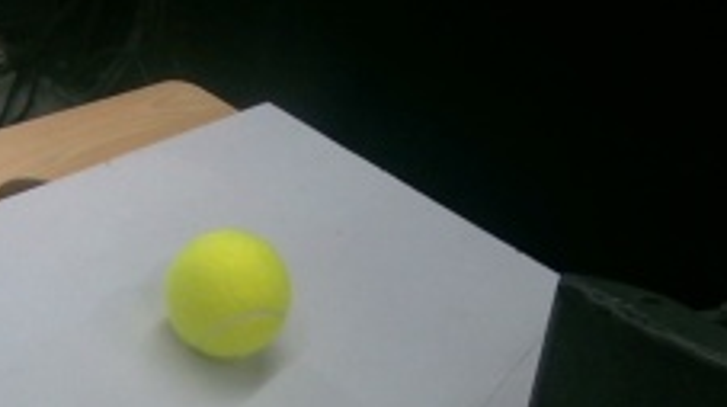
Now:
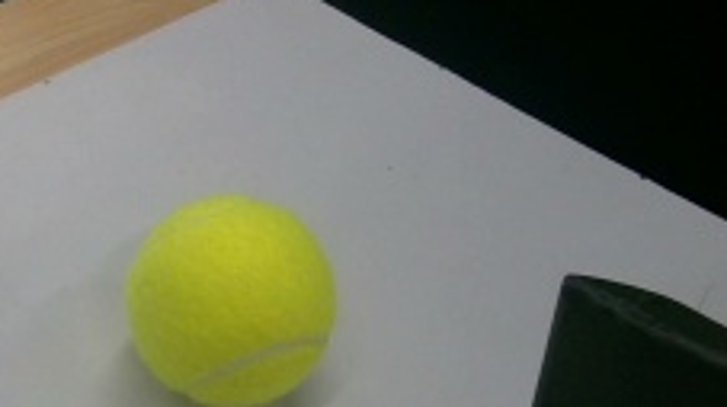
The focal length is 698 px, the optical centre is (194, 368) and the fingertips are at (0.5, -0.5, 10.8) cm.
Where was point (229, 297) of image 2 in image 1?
[226, 280]
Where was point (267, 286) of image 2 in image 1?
[248, 275]
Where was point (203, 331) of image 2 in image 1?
[209, 300]
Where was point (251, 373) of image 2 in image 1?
[236, 328]
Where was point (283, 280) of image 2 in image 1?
[258, 273]
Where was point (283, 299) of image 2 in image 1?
[257, 284]
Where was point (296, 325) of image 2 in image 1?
[264, 299]
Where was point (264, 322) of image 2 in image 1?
[246, 295]
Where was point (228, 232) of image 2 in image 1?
[228, 245]
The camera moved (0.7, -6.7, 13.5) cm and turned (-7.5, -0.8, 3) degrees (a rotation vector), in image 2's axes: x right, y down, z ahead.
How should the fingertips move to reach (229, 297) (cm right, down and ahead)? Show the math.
Match in image 1: (226, 280)
Lens distortion: small
With the camera's turn undone = (226, 280) rotated by (7.5, 0.8, -3) degrees = (230, 183)
Shift in y = 183 - 297 = -114 px
Pixels from centre = 183 - 368 = -185 px
Depth = (focal length * move down - pixels from centre * move ahead) / shift = (698 * (-6.7) - (-185) * 13.5) / (-114) = (-4676.6 - (-2497.5)) / (-114) = -2179.1 / (-114) = 19.1 cm
Right of the camera = (x - centre x) * depth / focal length = (229 - 194) * 19.1 / 698 = 1.0 cm
Down from the camera = (y - centre y) * depth / focal length = (297 - 368) * 19.1 / 698 = -1.9 cm
Offset = (right, down, depth) - fingertips = (1.0, -1.9, 19.1) - (0.5, -0.5, 10.8) = (0.5, -1.4, 8.3) cm
Between the fingers? no
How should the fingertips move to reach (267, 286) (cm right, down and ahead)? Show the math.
Match in image 1: (248, 275)
Lens distortion: small
With the camera's turn undone = (248, 275) rotated by (7.5, 0.8, -3) degrees = (252, 177)
Shift in y = 177 - 286 = -109 px
Pixels from centre = 177 - 368 = -191 px
Depth = (focal length * move down - pixels from centre * move ahead) / shift = (698 * (-6.7) - (-191) * 13.5) / (-109) = (-4676.6 - (-2578.5)) / (-109) = -2098.1 / (-109) = 19.2 cm
Right of the camera = (x - centre x) * depth / focal length = (267 - 194) * 19.2 / 698 = 2.0 cm
Down from the camera = (y - centre y) * depth / focal length = (286 - 368) * 19.2 / 698 = -2.3 cm
Offset = (right, down, depth) - fingertips = (2.0, -2.3, 19.2) - (0.5, -0.5, 10.8) = (1.5, -1.8, 8.4) cm
Between the fingers? no
